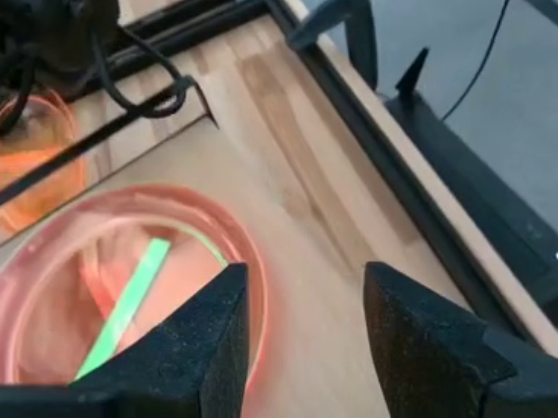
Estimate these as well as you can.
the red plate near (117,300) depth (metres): 0.260
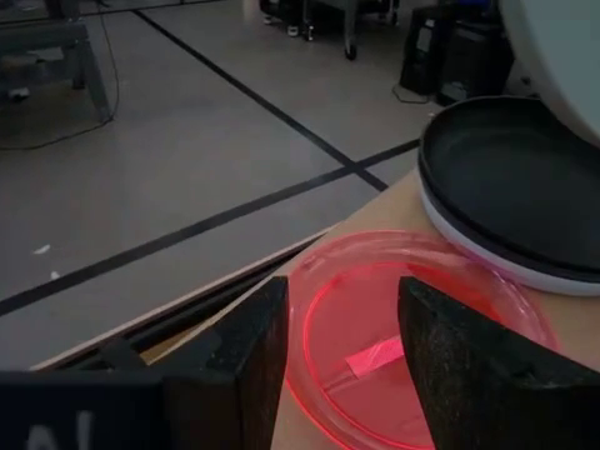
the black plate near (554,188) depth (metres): 0.302
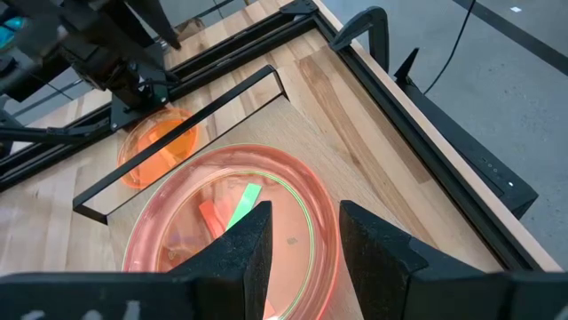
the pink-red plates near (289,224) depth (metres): 0.198
